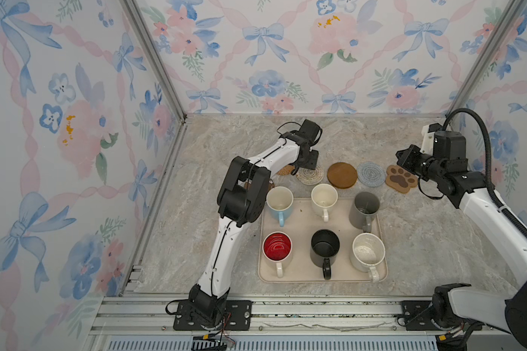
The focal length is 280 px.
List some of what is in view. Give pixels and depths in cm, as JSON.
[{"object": "red inside mug", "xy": [277, 245], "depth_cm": 84.9}, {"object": "beige tray", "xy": [300, 269], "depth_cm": 83.3}, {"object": "black mug", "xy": [324, 248], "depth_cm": 86.0}, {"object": "brown wooden round coaster", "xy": [342, 175], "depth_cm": 104.2}, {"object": "white speckled mug", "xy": [368, 250], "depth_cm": 85.2}, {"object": "cream white mug", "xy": [323, 196], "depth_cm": 92.8}]
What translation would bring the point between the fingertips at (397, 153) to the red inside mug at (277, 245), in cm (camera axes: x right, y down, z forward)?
-35.8, 27.9, 0.9
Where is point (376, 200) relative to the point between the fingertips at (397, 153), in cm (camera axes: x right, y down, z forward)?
-5.9, 14.4, 1.5
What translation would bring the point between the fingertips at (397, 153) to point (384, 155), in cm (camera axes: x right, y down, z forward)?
3.7, 1.7, 26.2
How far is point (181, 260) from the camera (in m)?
0.850
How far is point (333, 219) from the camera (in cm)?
92.9
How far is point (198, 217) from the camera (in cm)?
93.4
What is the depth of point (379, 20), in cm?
95.0
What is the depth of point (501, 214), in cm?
50.4
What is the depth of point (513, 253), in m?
0.459
